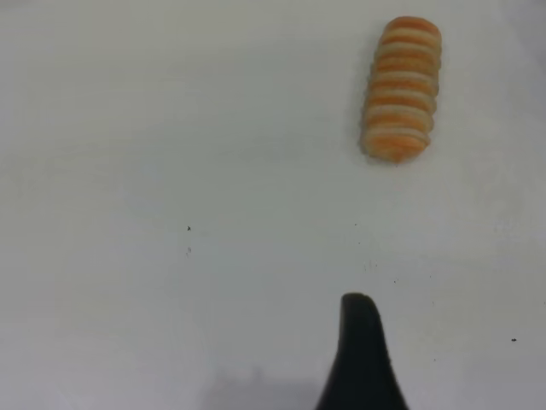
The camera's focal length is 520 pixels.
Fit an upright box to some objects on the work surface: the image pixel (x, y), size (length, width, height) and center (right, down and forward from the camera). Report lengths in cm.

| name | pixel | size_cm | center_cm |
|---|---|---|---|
| orange striped bread roll | [403, 90] | [14.3, 6.2, 3.8] | [12.2, -10.8, 49.9] |

